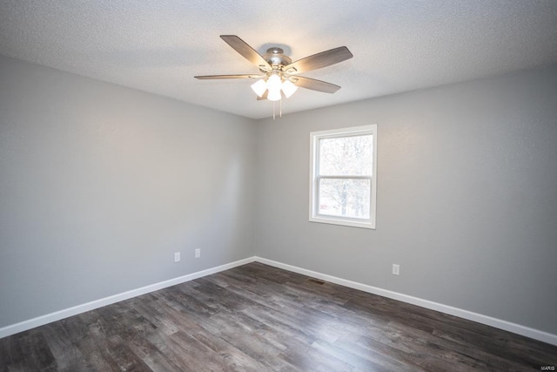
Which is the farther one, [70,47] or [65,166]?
[65,166]

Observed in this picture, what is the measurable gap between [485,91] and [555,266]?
1730 millimetres

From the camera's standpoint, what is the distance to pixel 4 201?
93.0 inches

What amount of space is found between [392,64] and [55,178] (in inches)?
134

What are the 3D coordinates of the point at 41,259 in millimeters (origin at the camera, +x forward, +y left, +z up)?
(2561, 2288, -705)

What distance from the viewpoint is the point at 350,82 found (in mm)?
2840

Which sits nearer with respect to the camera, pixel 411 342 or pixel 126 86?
pixel 411 342

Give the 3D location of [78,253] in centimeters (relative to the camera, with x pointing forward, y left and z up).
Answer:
(279, 210, -70)

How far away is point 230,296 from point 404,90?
10.5ft

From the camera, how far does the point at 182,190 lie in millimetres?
3670

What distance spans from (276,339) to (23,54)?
3354 mm

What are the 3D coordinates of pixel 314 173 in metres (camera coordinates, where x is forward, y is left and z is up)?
(4.01, -0.55, 0.18)

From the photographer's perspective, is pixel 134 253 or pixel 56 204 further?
pixel 134 253

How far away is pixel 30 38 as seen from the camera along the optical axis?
2059 mm

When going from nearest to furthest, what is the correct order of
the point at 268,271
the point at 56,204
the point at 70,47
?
the point at 70,47, the point at 56,204, the point at 268,271

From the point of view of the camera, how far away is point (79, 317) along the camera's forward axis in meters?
2.69

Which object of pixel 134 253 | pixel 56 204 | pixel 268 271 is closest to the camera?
pixel 56 204

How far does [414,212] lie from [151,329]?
3.03 metres

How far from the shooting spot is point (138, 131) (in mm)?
3219

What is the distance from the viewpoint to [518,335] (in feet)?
8.09

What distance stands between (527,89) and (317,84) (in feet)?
6.59

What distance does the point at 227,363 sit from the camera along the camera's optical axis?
80.7 inches

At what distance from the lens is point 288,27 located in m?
1.84
